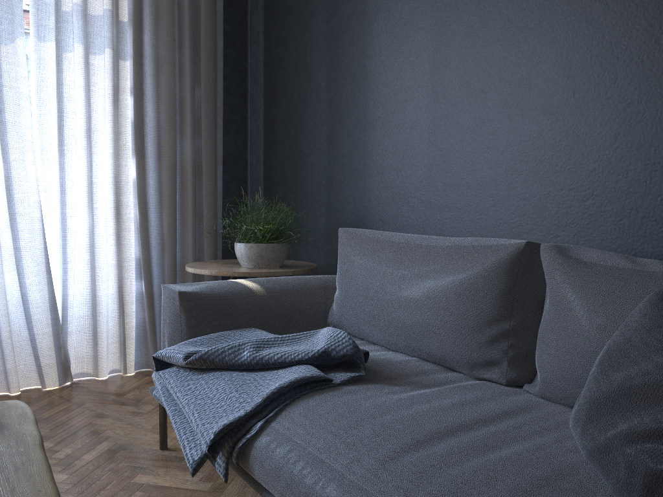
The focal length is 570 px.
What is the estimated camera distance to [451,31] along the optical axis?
206cm

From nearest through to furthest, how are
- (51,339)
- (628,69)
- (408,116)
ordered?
(628,69) < (408,116) < (51,339)

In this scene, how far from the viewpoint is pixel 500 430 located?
119cm

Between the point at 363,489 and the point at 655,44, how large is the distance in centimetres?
131

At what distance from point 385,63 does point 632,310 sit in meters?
1.56

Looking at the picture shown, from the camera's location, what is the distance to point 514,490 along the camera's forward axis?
3.07 ft

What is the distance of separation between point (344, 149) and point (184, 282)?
3.82 feet

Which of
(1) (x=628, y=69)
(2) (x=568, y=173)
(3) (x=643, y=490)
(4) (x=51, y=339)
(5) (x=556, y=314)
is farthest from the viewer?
(4) (x=51, y=339)

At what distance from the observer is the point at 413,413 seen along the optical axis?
1267mm

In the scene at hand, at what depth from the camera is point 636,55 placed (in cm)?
152

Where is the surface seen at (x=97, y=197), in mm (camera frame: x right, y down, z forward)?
(-1143, -293, 2803)

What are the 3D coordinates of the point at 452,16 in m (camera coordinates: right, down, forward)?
(0.43, -0.86, 2.05)

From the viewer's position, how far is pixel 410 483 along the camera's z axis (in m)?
1.01

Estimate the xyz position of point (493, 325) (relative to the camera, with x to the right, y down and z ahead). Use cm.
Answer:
(43, 18, 151)

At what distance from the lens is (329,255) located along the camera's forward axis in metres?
2.77

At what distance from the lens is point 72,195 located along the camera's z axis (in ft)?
8.97

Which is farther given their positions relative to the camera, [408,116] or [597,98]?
[408,116]

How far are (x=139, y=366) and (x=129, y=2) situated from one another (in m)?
1.86

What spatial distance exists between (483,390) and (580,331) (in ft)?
1.01

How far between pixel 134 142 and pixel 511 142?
1.90m

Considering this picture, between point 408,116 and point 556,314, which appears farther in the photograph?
point 408,116

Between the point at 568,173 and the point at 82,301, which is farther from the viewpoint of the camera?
the point at 82,301

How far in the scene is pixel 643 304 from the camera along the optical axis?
1.07 metres
